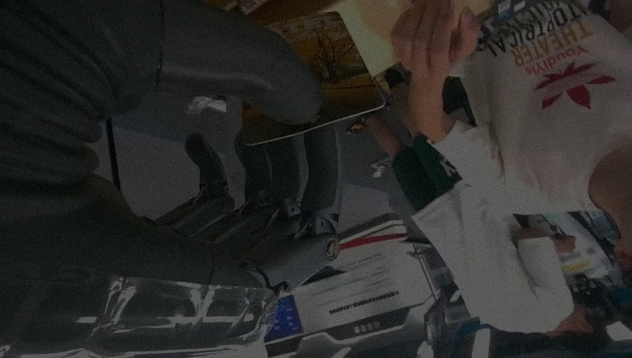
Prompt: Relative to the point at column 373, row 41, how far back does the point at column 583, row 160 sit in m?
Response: Roughly 0.109 m.

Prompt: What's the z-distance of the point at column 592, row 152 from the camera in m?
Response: That's 0.584 m.

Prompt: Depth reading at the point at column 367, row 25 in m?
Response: Roughly 0.453 m.

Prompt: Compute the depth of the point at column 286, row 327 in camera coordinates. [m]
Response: I'd estimate 5.408 m.

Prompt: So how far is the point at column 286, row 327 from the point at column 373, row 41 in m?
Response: Around 5.631 m.

